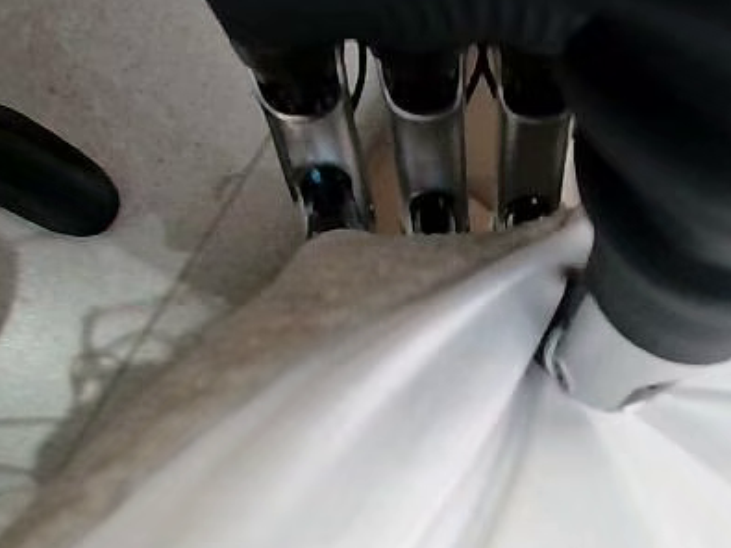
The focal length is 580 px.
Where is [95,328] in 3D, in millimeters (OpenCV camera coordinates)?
(-247, 55, 582)

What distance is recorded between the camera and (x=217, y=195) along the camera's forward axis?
0.626 metres

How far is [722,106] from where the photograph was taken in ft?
0.193

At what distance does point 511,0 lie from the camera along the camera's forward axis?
0.227 feet

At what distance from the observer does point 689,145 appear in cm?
6.3

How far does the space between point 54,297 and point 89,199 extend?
0.098 m

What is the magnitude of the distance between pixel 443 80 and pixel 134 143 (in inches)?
22.40

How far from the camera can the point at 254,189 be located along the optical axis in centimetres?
62.7

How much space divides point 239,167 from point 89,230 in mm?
152

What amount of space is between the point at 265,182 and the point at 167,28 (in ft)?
0.607

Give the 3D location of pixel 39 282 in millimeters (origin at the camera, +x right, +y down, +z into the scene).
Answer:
(-296, 13, 593)

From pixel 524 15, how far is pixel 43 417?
60.9cm

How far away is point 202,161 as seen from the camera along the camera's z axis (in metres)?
0.632

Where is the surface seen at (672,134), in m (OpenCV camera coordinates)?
(0.035, -0.016, 0.064)

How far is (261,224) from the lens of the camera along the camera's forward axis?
0.614m

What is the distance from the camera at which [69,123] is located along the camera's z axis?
0.641 m

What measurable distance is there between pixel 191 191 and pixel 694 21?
0.602 m

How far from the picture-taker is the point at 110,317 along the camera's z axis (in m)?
0.593
